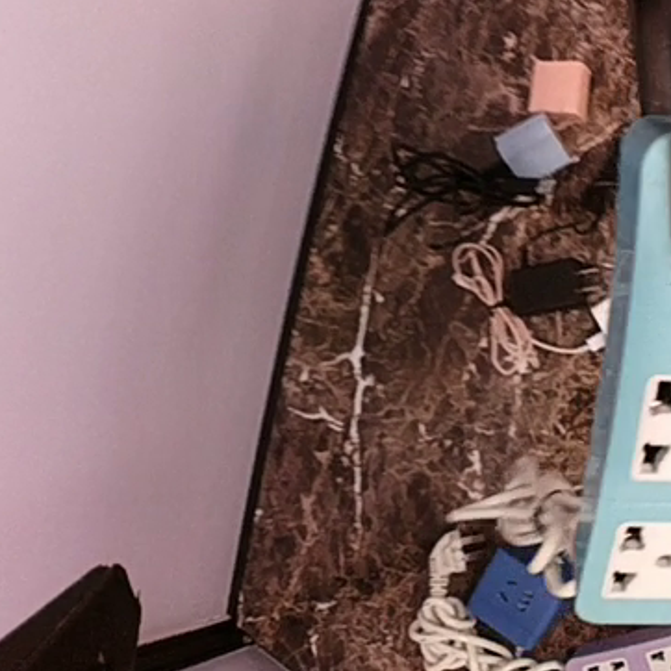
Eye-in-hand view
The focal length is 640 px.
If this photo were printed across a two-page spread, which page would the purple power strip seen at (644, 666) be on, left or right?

right

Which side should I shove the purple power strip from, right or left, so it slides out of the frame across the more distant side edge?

right

